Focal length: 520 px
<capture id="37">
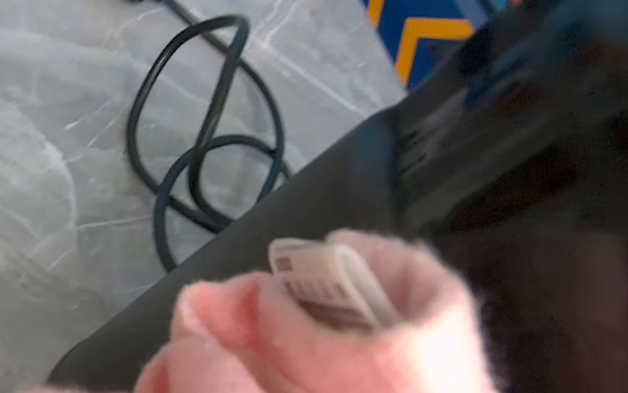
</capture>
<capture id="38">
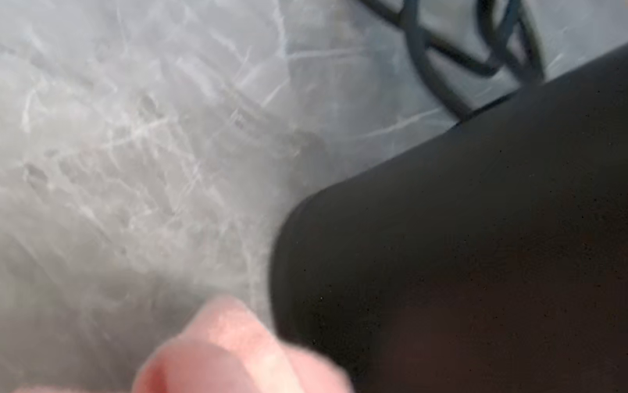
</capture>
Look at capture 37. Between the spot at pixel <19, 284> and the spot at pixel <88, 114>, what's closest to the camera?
the spot at pixel <19, 284>
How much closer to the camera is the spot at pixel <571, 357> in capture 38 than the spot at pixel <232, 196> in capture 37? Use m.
0.228 metres
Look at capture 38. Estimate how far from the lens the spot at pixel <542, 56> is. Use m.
0.358 metres
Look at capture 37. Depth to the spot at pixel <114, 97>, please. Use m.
0.323 metres
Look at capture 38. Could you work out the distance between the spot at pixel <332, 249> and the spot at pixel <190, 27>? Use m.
0.102 metres
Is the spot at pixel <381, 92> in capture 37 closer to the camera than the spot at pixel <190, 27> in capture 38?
no
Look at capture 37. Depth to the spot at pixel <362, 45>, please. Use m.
0.585 metres
